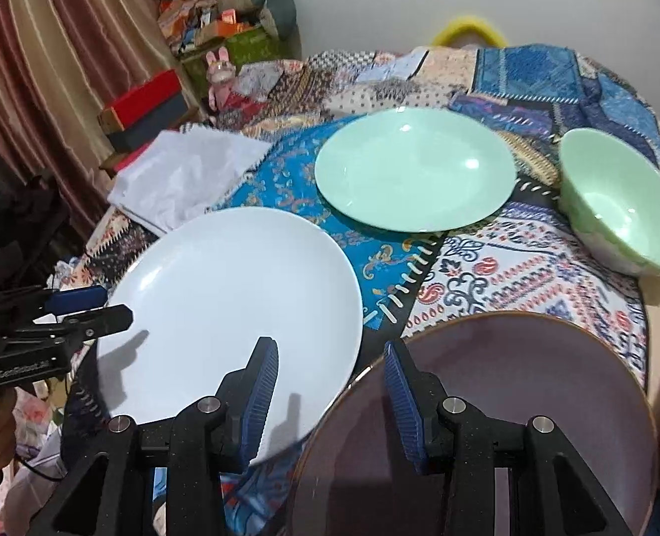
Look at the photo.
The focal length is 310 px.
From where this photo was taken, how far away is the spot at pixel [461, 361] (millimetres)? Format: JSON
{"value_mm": 133}

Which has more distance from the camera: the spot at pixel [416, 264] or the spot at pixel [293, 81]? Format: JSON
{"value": "spot at pixel [293, 81]"}

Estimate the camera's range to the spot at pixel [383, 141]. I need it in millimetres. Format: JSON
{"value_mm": 295}

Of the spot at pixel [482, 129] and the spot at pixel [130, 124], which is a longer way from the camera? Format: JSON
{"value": "spot at pixel [130, 124]"}

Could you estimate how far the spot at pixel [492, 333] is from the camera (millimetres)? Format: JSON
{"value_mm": 134}

